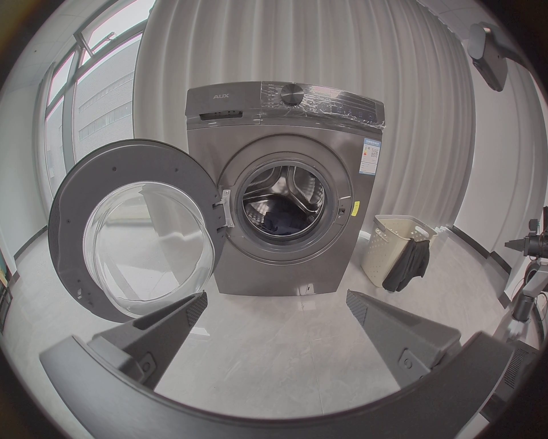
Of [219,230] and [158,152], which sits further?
[219,230]

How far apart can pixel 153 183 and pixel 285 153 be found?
338mm

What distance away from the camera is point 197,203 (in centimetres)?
34.9

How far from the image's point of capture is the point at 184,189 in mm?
311

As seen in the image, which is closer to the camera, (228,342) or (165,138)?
(228,342)

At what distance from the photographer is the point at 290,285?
63.8cm

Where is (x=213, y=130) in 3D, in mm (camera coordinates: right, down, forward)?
(-166, -242, 354)

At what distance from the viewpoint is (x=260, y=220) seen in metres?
0.782

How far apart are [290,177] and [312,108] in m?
0.390

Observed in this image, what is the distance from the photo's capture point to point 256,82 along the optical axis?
0.302 meters

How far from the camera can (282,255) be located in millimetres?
561

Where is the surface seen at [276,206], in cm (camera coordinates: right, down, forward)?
(1.3, -6.5, 78.4)

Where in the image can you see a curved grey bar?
(274, 421)

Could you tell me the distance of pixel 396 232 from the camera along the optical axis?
2.668 feet

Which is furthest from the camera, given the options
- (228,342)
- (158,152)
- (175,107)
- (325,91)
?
(175,107)

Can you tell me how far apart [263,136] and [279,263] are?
0.450 m

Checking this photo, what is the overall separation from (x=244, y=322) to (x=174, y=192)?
1.920 ft

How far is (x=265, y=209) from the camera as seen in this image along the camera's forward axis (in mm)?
784
